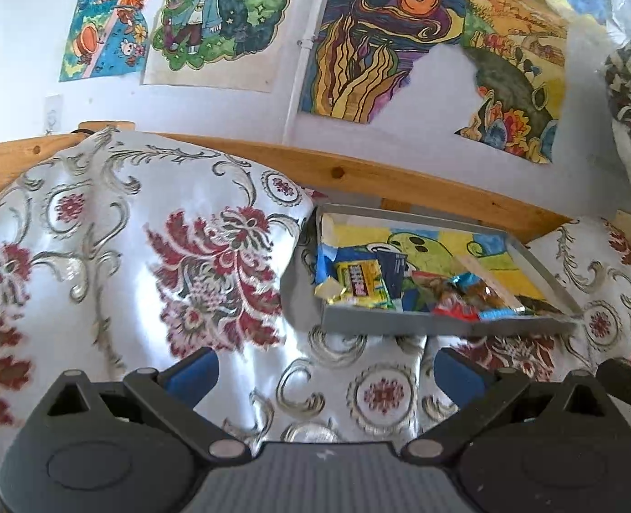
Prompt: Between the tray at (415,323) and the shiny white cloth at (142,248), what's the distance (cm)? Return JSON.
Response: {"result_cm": 27.4}

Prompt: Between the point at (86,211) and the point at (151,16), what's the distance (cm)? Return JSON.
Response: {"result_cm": 48.5}

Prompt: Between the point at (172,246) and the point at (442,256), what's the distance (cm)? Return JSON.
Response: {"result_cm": 38.7}

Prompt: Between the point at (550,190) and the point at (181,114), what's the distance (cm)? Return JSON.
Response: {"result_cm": 77.3}

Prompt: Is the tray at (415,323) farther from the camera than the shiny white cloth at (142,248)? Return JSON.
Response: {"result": true}

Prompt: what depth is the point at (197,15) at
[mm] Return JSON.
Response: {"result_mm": 490}

